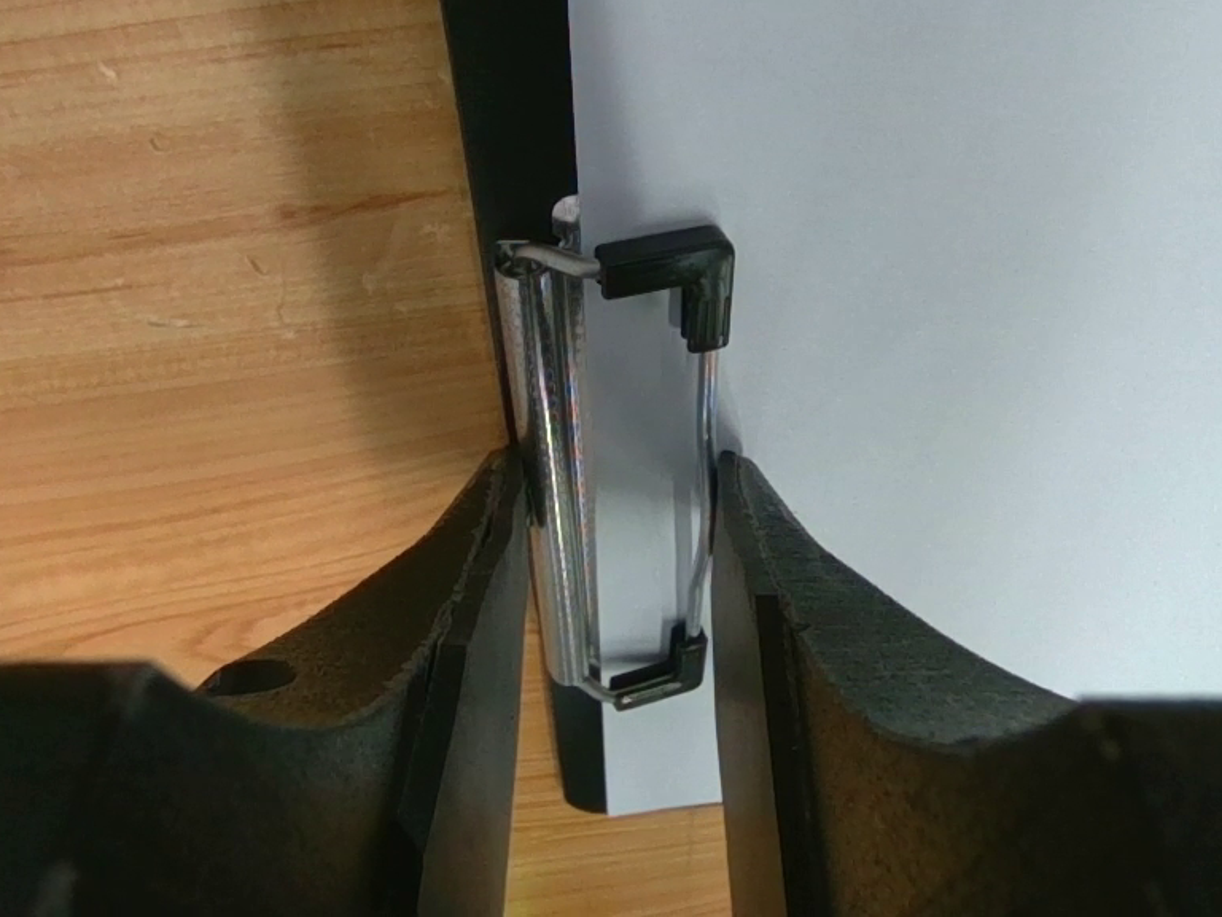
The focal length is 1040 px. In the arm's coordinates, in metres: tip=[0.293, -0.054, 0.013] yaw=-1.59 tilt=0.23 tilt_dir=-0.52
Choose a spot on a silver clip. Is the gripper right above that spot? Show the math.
Silver clip: pixel (630, 487)
Going straight down, the gripper lands at: (623, 473)
Error right in the picture ≈ 0.002 m
Error up in the picture ≈ -0.004 m
Picture right, in the arm's axes = (cos(yaw), sin(yaw)) = (cos(-1.59), sin(-1.59)) = (-0.019, -1.000)
Picture up, in the arm's axes = (-sin(yaw), cos(yaw)) = (1.000, -0.019)
Move = error right × picture right + error up × picture up = 0.002 × (-0.019, -1.000) + (-0.004) × (1.000, -0.019) = (-0.004, -0.002) m
Goal = tip + move = (0.293, -0.054) + (-0.004, -0.002) = (0.289, -0.056) m
Distance to move = √((-0.004)² + (-0.002)²) = 0.004 m
Lined up (within 0.02 m)? 0.004 < 0.02, so yes
